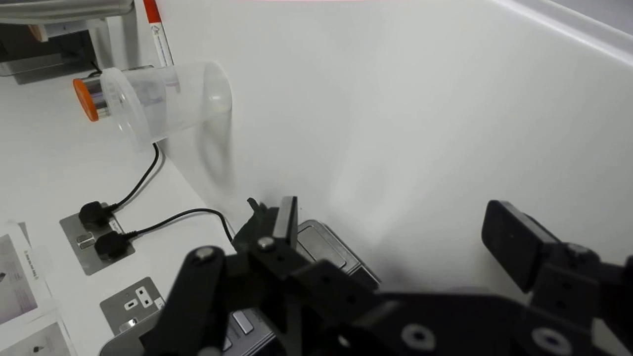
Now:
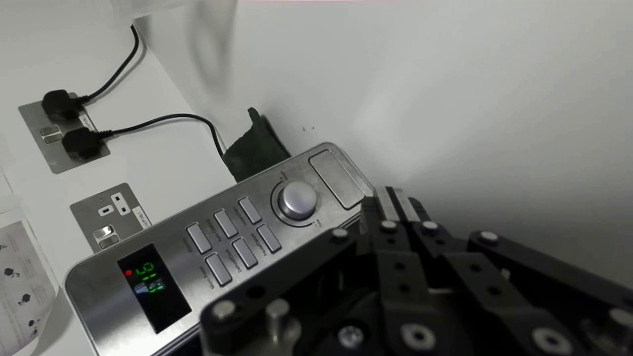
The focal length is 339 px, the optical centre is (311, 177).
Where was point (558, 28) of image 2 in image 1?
[439, 121]
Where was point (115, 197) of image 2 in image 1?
[139, 290]
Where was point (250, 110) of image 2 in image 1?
[249, 200]
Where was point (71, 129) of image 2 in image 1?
[103, 234]
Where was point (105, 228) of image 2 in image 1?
[130, 321]
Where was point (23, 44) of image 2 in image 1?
[65, 168]
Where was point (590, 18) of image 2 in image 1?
[455, 114]
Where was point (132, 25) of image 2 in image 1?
[154, 143]
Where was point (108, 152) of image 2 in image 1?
[133, 251]
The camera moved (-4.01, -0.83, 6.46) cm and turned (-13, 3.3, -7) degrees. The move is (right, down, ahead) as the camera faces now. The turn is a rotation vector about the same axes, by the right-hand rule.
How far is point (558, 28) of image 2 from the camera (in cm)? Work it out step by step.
In image 1: (439, 121)
Lens distortion: small
Without the rotation = (439, 121) rotated by (13, -3.3, 7) degrees = (435, 56)
Disparity in x = 435 - 558 = -123 px
Pixels from centre = 435 - 311 = 124 px
Depth = (focal length * move right - pixels from centre * move ahead) / disparity = (339 * (-4.01) - 124 * 6.46) / (-123) = (-1359.39 - 801.04) / (-123) = -2160.43 / (-123) = 17.6 cm
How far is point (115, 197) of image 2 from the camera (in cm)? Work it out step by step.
In image 1: (139, 290)
Lens distortion: small
Without the rotation = (139, 290) rotated by (13, -3.3, 7) degrees = (114, 189)
Disparity in y = 189 - 197 = -8 px, too small to triangulate
Depth by eye: about 54.2 cm
